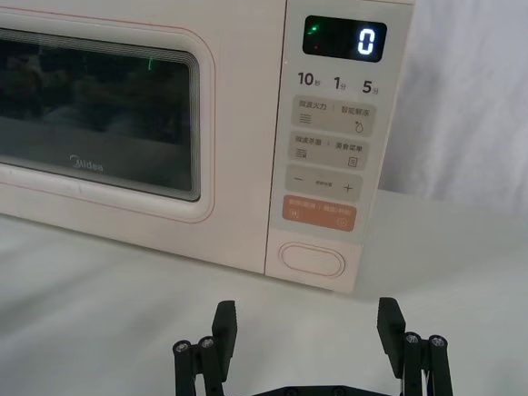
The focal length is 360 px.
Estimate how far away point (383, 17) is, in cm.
22.2
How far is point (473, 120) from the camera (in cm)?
56.3
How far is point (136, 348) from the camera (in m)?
0.262
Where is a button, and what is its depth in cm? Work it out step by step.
Position in the image: (303, 257)
Endpoints: (279, 253), (344, 266)
Span in the image = √((344 − 279)² + (266 − 253)²) = 66 px
Real span ≈ 5.7 cm
Depth = focal length × real span ÷ span in the image = 360 × 5.7 ÷ 66 = 31.1 cm
